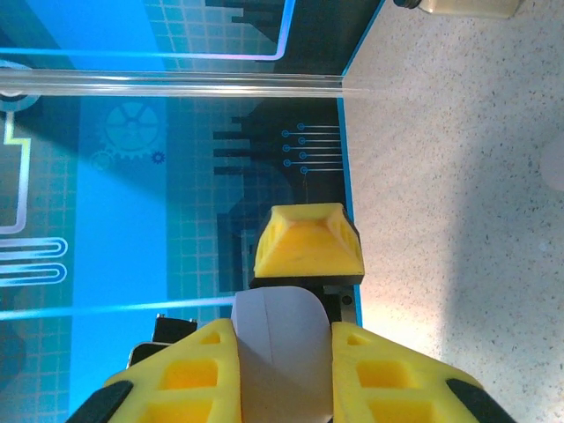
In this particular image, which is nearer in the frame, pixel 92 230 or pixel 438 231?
pixel 438 231

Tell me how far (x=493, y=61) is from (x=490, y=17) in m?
0.041

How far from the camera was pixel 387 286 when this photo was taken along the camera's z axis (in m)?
0.589

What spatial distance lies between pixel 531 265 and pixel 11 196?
914 millimetres

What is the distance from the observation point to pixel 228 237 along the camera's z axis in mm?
773

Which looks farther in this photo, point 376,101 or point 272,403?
point 376,101

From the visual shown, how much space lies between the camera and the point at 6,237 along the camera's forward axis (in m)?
0.717

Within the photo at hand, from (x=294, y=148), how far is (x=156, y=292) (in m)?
0.451

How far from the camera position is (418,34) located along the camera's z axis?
46.4cm

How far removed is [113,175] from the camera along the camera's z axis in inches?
30.20

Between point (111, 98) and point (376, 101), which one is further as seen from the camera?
point (111, 98)

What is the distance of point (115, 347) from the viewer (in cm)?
70.4

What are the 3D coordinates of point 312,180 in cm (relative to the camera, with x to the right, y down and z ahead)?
(6.9, -8.3, 82.2)

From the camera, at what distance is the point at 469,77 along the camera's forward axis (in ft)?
1.204

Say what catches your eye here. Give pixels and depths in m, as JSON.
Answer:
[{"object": "case", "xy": [280, 344], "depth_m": 0.081}]

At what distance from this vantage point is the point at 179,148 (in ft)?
2.616

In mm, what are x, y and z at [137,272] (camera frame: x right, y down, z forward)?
(-313, 123, 736)

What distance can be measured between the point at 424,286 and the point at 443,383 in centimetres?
44.5
